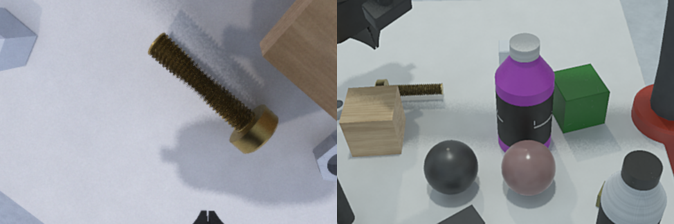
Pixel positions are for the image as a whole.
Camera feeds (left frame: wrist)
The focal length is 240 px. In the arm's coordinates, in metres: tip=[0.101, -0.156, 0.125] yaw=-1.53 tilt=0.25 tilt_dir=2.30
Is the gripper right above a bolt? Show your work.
Bolt: at (217, 97)
Going straight down, the gripper lands at: (218, 166)
Offset right in the image ≈ -0.003 m
Offset up in the image ≈ 0.059 m
Image right, in the arm's axes = (cos(yaw), sin(yaw)) = (cos(-1.53), sin(-1.53)) = (0.041, -0.999)
Image up, in the arm's axes = (-sin(yaw), cos(yaw)) = (0.999, 0.041)
Move = offset right × image right + offset up × image up = -0.003 × (0.041, -0.999) + 0.059 × (0.999, 0.041) = (0.059, 0.005) m
Target = tip + move = (0.101, -0.156) + (0.059, 0.005) = (0.160, -0.151) m
Length of the move = √(0.059² + 0.005²) = 0.059 m
Lined up (within 0.02 m)? 0.059 ≥ 0.02, so no
